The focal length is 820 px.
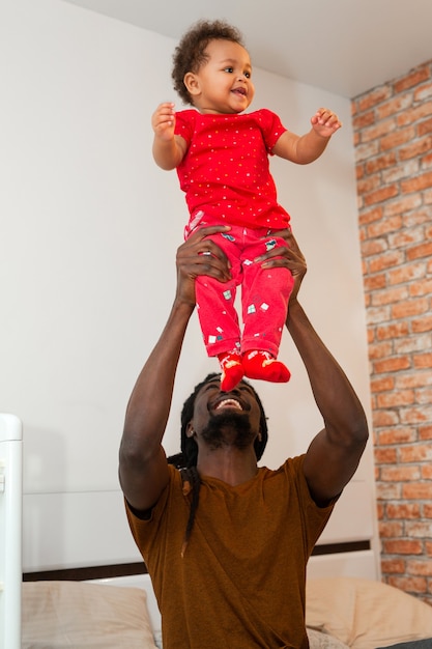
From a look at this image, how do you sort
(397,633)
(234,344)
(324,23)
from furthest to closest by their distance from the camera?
(324,23) > (397,633) > (234,344)

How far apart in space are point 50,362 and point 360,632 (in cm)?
139

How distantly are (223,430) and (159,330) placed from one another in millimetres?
996

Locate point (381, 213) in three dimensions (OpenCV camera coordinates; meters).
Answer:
(0.75, -0.51, 3.74)

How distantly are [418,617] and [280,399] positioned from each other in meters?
0.98

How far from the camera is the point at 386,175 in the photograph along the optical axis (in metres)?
3.72

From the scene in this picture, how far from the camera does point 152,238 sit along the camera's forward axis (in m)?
3.16

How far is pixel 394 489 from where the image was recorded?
11.6ft

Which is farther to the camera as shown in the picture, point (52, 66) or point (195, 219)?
point (52, 66)

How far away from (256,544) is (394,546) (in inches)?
69.9

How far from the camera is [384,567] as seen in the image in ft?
11.6

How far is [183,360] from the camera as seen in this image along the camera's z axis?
3.15 m

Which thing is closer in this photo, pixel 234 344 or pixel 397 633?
pixel 234 344

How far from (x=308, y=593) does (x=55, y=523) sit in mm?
934

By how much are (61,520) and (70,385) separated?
0.46 meters

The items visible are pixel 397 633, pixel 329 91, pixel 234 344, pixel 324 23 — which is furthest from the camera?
pixel 329 91

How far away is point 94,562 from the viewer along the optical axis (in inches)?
108

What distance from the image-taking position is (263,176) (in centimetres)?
197

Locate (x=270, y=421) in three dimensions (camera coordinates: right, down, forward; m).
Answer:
(0.22, 0.39, 3.35)

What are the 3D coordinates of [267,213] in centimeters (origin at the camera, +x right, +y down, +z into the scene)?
(12, -26, 191)

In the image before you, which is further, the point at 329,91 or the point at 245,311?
the point at 329,91

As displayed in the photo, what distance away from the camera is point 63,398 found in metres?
2.80

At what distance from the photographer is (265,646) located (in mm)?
1804
